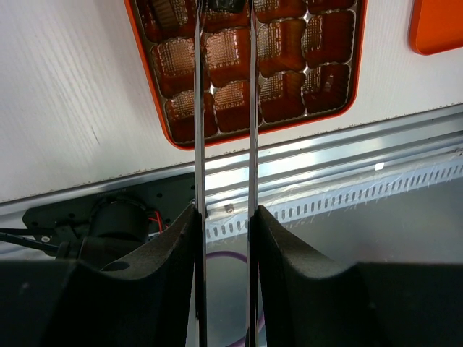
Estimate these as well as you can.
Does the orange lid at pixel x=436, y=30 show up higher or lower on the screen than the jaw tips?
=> The orange lid at pixel x=436, y=30 is higher in the frame.
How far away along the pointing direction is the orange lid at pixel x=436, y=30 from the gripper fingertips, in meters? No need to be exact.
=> Around 0.24 meters forward.
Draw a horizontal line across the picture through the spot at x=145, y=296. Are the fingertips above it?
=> Yes.
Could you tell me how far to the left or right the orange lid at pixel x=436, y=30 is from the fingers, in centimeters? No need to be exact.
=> Just about 23 centimeters to the right.
